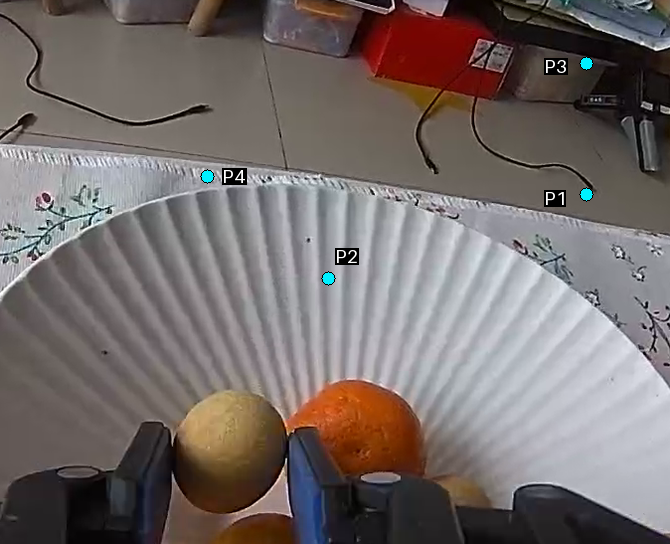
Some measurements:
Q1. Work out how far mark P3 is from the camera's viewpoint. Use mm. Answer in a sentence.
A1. I'd estimate 1226 millimeters.

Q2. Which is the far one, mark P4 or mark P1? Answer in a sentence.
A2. It would be mark P1.

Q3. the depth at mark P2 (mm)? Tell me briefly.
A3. Close to 228 millimeters.

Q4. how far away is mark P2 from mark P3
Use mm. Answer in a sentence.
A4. It comes to 1156 millimeters.

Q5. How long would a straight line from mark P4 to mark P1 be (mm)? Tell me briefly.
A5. Estimated: 932 millimeters.

